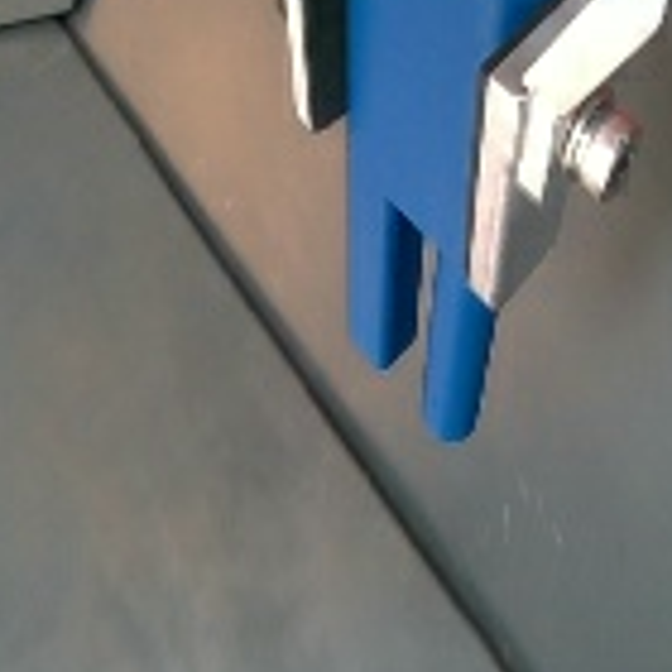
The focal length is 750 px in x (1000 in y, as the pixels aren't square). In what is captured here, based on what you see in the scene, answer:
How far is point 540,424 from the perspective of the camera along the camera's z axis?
0.330 meters

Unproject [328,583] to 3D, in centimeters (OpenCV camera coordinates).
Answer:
(-0.3, 9.0, 36.5)

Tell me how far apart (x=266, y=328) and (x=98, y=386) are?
93 millimetres

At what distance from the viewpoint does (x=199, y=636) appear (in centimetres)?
36.4

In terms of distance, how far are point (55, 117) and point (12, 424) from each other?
0.153 metres

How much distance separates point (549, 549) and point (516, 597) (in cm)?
2.6

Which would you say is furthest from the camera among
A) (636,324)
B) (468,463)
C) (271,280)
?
(271,280)

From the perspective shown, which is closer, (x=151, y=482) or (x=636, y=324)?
(x=636, y=324)

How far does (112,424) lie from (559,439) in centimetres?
23.0

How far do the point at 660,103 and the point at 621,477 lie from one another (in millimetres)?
116

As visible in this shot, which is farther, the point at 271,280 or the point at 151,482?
the point at 271,280

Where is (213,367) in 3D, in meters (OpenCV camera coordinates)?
(-0.065, 0.012, 0.409)

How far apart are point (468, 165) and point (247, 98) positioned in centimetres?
30.6

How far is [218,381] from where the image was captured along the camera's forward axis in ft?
1.331

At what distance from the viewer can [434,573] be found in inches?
14.29

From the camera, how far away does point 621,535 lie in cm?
31.2

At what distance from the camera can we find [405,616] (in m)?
0.356

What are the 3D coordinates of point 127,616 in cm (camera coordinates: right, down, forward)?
(-10.1, 10.2, 37.1)

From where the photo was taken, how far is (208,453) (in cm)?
39.3

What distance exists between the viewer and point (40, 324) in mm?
428

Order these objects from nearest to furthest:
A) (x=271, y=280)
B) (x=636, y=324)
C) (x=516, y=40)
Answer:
(x=516, y=40) < (x=636, y=324) < (x=271, y=280)

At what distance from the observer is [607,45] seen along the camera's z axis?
0.325ft

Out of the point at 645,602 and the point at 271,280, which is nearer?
the point at 645,602
